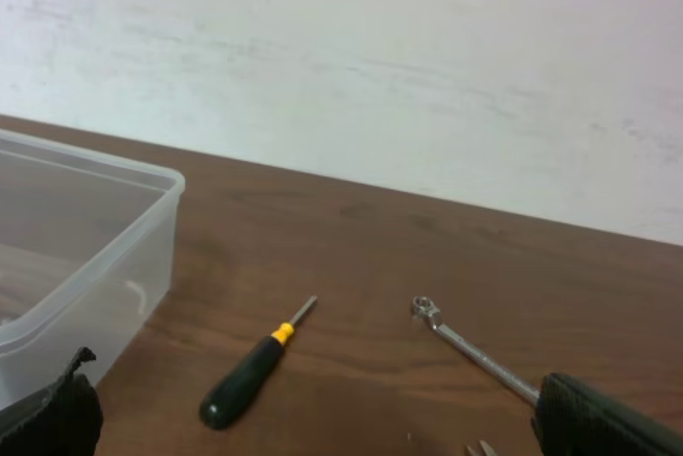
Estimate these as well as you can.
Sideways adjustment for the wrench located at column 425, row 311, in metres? 0.095 metres to the right.
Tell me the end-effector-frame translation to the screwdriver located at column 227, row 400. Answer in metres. 0.052 metres to the left, 0.129 metres down and 0.139 metres forward.
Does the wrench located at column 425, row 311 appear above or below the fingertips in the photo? Above.
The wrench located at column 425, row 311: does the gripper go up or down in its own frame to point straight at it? Down.
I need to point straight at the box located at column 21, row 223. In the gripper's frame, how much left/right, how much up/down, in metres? 0.238 metres to the left and 0.067 metres down.
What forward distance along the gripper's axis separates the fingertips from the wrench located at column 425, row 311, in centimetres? 26.5 centimetres.
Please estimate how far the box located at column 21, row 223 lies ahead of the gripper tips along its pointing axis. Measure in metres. 0.268 metres.
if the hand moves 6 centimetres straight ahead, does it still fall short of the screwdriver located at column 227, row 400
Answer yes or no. Yes.
